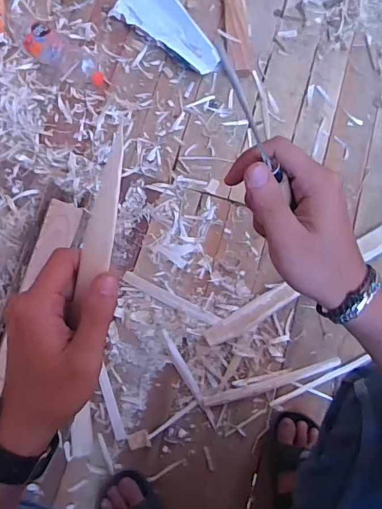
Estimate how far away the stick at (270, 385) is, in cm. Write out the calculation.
Edges: (200, 405), (340, 363)
Actual size ≈ 26.7 cm
Size in pixels = sqrt((340 - 200)^2 + (405 - 363)^2) = 146 px
Focal length ≈ 440 px
Depth = focal length * actual size / size in pixels = 440 * 26.7 / 146 = 80.5 cm
